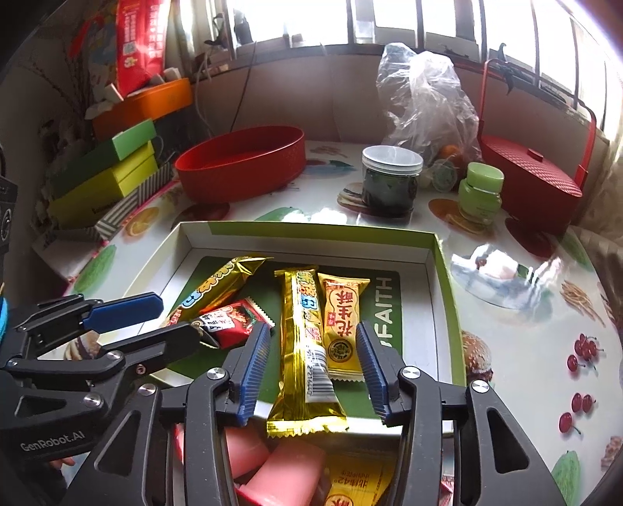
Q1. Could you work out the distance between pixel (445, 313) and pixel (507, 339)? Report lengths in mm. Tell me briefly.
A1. Around 73 mm, point to point.

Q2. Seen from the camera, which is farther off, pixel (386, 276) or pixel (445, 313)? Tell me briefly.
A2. The more distant is pixel (386, 276).

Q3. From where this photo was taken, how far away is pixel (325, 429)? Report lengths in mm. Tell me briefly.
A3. Depth: 88 mm.

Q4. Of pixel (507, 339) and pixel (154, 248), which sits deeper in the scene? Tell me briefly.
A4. Pixel (154, 248), I'd say.

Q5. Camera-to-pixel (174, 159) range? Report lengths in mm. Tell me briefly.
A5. Somewhere near 480 mm.

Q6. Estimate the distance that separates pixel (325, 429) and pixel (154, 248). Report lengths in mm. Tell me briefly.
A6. That's roughly 276 mm.

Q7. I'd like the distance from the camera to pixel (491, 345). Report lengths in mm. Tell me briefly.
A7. Somewhere near 136 mm.

